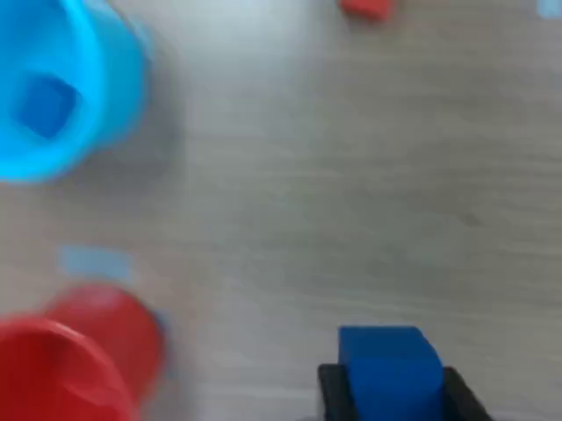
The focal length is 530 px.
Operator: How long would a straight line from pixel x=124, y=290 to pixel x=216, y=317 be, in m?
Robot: 0.060 m
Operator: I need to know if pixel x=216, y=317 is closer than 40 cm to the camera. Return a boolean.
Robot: True
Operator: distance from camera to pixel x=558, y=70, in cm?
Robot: 27.5 cm
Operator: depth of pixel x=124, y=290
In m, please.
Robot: 0.336 m
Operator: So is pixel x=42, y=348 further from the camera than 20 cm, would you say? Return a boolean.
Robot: True
